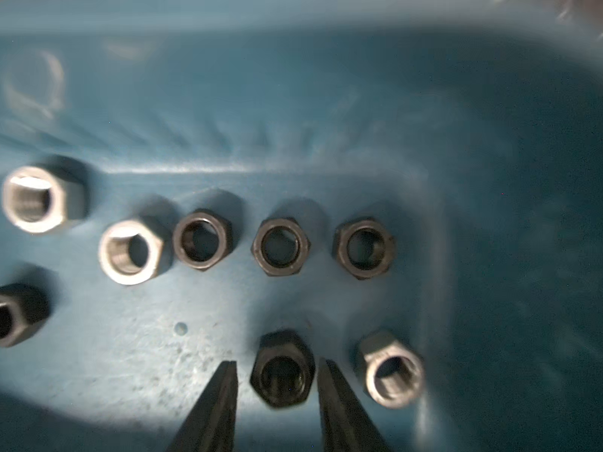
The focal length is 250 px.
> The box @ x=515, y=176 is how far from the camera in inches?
2.8 in
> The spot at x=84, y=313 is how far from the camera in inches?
4.1 in
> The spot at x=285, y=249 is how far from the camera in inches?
4.1 in
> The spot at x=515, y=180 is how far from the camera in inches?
2.9 in
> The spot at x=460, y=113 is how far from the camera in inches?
2.6 in
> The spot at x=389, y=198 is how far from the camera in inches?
4.2 in
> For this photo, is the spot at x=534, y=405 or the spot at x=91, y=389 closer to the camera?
the spot at x=534, y=405
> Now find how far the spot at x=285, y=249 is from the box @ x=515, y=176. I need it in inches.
2.9 in
